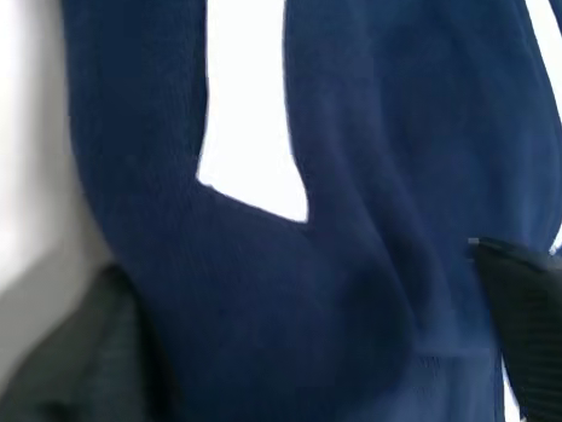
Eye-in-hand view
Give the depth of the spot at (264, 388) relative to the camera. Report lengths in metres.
The camera is 0.079 m from the spot at (264, 388).
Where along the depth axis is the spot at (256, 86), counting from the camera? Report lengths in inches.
Looks like 3.7 in.
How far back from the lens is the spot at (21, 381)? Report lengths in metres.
It's about 0.062 m away.
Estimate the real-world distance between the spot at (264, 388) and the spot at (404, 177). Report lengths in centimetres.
About 6.2 cm apart.
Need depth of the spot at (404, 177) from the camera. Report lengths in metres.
Close to 0.116 m.
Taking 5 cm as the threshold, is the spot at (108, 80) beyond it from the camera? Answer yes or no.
Yes
